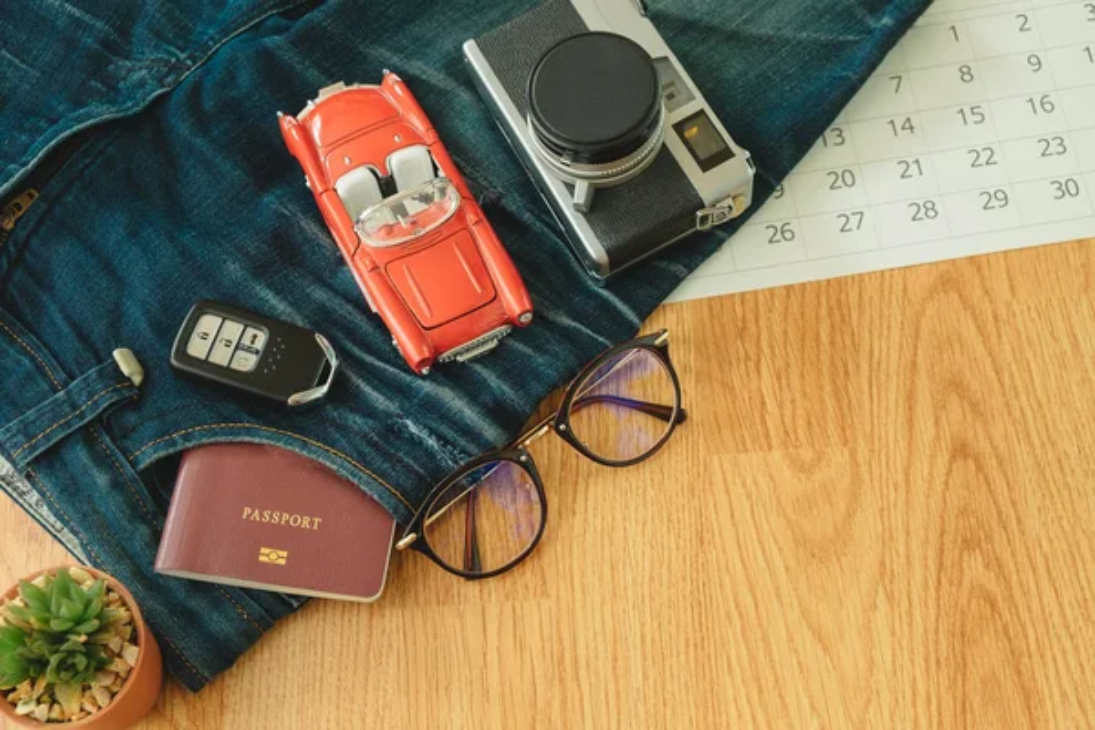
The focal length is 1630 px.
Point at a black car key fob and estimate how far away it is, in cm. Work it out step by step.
Location: (254, 353)
Edges: (179, 333), (333, 375)
Apparent size = sqrt((333 - 179)^2 + (375 - 333)^2) = 160 px
Real size: about 6.2 cm
Distance = focal length * real size / apparent size = 1630 * 6.2 / 160 = 63.2 cm
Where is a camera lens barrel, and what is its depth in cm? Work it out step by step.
Location: (595, 108)
Edges: (586, 33), (606, 185)
Apparent size = sqrt((606 - 586)^2 + (185 - 33)^2) = 153 px
Real size: about 5.9 cm
Distance = focal length * real size / apparent size = 1630 * 5.9 / 153 = 62.9 cm
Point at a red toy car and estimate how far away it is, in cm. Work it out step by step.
Location: (407, 221)
Edges: (327, 90), (484, 349)
Apparent size = sqrt((484 - 327)^2 + (349 - 90)^2) = 303 px
Real size: about 11.9 cm
Distance = focal length * real size / apparent size = 1630 * 11.9 / 303 = 64.0 cm
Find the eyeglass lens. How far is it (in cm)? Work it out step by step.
Location: (484, 517)
Edges: (437, 555), (533, 482)
Apparent size = sqrt((533 - 437)^2 + (555 - 482)^2) = 121 px
Real size: about 4.8 cm
Distance = focal length * real size / apparent size = 1630 * 4.8 / 121 = 64.7 cm
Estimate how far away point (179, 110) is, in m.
0.676
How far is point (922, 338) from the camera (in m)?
0.655
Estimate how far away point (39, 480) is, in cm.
63.6
